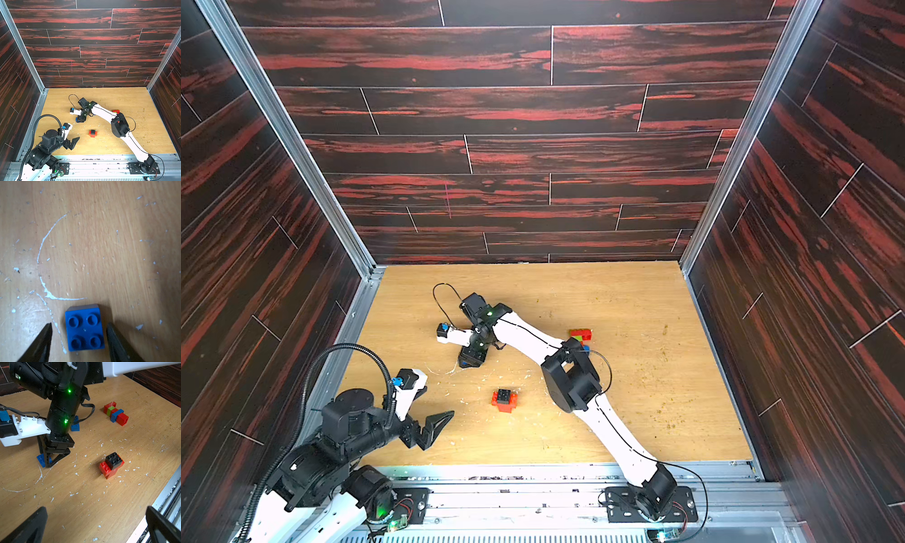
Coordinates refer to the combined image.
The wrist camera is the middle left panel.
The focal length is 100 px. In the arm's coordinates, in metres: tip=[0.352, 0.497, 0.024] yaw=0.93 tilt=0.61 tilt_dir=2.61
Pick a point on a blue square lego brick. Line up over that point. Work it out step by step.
Blue square lego brick: at (84, 331)
Spot straight below the gripper: (77, 328)
Gap right in the image: about 0.006 m
Gap up in the image: about 0.000 m
Image right, in the arm's axes = (cos(yaw), sin(yaw)) = (cos(0.93), sin(0.93)) = (0.598, 0.802)
Image up, in the arm's axes = (-sin(yaw), cos(yaw)) = (-0.802, 0.598)
Move = gap right * image right + gap up * image up = 0.006 * (0.598, 0.802) + 0.000 * (-0.802, 0.598) = (0.004, 0.005) m
Target = tip + move = (0.352, 0.497) + (0.004, 0.005) = (0.356, 0.502) m
Distance to move = sqrt(0.004^2 + 0.005^2) = 0.006 m
Lined up to begin with (within 0.02 m)? 0.006 < 0.02, so yes
